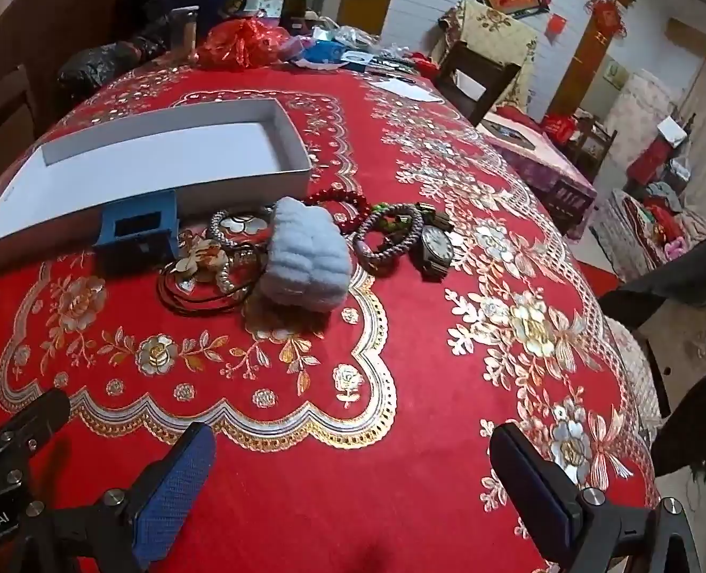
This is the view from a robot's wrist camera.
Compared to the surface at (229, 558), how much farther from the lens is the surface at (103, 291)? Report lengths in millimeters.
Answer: 97 millimetres
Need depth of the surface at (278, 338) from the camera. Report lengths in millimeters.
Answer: 197 millimetres
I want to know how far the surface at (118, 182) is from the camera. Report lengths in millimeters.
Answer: 310 millimetres
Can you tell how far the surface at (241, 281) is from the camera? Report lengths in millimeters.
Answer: 223 millimetres
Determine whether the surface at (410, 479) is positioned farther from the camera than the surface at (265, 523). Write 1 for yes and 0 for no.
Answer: 1
